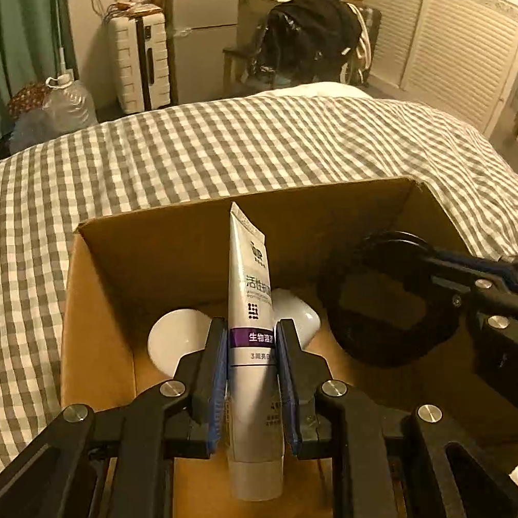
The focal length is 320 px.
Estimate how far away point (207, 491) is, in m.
0.159
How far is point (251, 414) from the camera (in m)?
0.099
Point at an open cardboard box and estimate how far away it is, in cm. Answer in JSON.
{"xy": [181, 226], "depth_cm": 17.0}
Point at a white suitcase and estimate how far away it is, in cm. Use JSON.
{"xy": [137, 61], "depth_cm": 137.0}
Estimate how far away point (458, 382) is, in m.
0.161
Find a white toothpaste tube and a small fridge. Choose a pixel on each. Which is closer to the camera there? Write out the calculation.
White toothpaste tube: pixel (250, 303), depth: about 11.3 cm
Small fridge: pixel (201, 35), depth: about 147.0 cm
Depths: 11.3 < 147.0
Closer to the camera: white toothpaste tube
